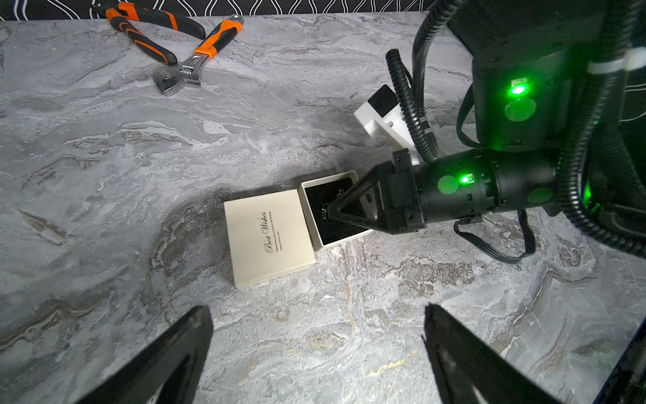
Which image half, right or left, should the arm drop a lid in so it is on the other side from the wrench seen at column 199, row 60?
right
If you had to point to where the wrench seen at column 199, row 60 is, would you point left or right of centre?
left
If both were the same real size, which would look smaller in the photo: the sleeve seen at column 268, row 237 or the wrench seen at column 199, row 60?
the wrench
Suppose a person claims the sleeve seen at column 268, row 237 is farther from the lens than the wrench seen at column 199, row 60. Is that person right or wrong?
wrong
